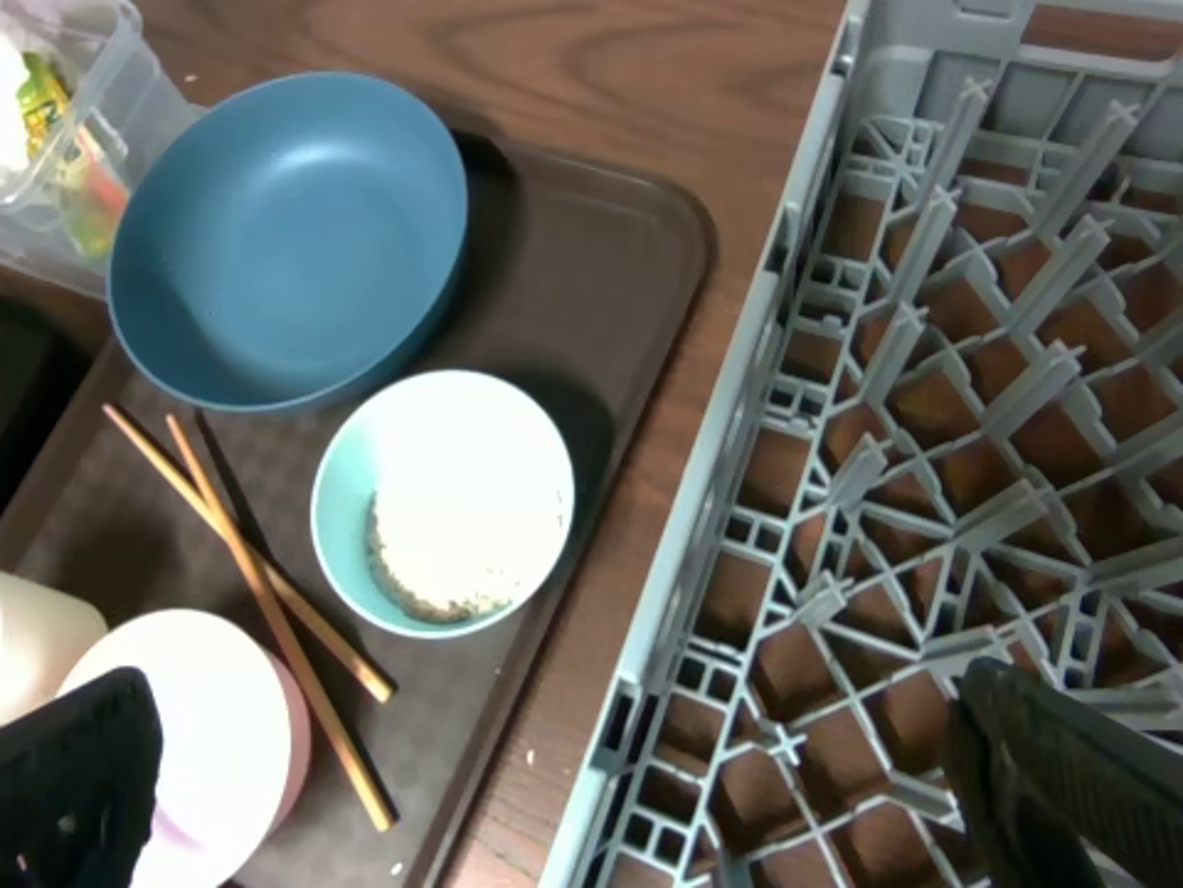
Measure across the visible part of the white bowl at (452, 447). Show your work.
Real size ≈ 12.0 cm
Edge pixels: (442, 371), (442, 637)
Apparent size = 637 - 371 = 266 px
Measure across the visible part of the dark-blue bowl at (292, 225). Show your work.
Real size ≈ 18.9 cm
Edge pixels: (288, 77), (288, 408)
Apparent size = 408 - 77 = 331 px
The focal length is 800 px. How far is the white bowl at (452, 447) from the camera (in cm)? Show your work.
Distance = focal length × real size / apparent size = 800 × 12.0 / 266 = 36.1 cm
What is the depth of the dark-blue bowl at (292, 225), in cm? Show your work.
Distance = focal length × real size / apparent size = 800 × 18.9 / 331 = 45.7 cm
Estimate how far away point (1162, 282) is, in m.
0.361
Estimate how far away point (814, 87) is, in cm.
44.1
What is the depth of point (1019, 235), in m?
0.373
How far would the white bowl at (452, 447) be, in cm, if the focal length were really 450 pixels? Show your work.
Distance = focal length × real size / apparent size = 450 × 12.0 / 266 = 20.3 cm
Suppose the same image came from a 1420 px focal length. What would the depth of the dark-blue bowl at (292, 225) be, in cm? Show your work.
Distance = focal length × real size / apparent size = 1420 × 18.9 / 331 = 81.1 cm
